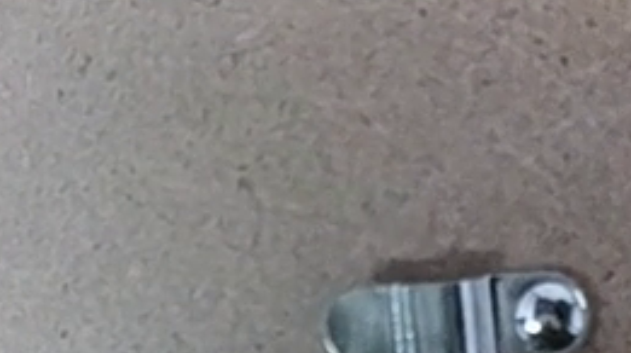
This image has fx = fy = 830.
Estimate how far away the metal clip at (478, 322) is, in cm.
9.3
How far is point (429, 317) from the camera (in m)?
0.087
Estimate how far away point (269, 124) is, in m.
0.095
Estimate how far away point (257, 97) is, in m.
0.096
